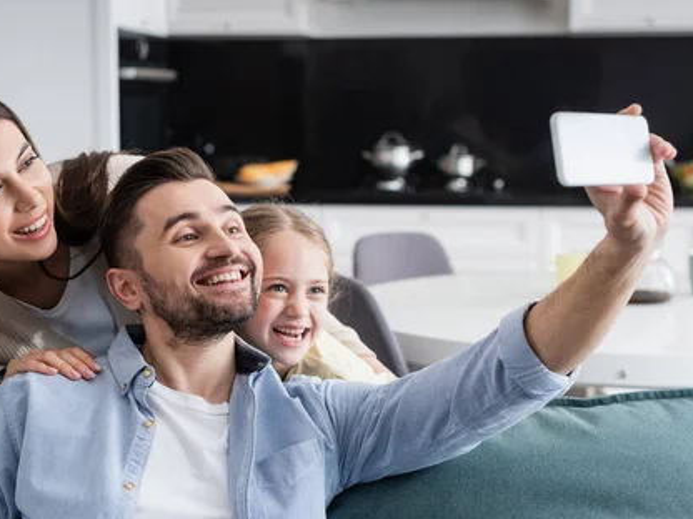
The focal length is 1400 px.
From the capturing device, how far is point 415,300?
11.5 feet

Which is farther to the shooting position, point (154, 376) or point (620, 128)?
point (154, 376)

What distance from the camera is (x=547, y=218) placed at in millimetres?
5520

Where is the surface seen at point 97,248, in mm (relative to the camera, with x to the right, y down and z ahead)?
(-381, -17, 2137)

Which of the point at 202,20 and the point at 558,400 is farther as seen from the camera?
the point at 202,20

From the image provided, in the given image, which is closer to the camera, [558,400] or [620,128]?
[620,128]

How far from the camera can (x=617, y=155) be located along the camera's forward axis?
4.41 feet

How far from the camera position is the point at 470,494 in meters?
1.79

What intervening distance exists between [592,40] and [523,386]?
15.5 ft

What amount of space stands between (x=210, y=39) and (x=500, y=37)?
1.28 m

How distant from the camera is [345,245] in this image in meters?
5.59

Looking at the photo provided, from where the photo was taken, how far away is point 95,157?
2240 mm

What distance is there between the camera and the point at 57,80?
5114mm

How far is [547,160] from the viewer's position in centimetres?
621

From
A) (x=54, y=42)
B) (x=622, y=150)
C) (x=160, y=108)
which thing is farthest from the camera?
(x=160, y=108)

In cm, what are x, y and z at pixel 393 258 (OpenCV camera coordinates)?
(14, 0, 428)

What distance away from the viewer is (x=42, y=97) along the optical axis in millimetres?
5114

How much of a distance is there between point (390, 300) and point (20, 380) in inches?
71.5

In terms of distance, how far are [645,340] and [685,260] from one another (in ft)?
8.64

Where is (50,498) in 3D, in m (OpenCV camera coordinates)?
(-0.36, 0.29, 1.71)

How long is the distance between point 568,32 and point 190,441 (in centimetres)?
452

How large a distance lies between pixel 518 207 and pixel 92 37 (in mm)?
1776

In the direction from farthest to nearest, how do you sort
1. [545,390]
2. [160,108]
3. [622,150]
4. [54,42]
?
[160,108] → [54,42] → [545,390] → [622,150]
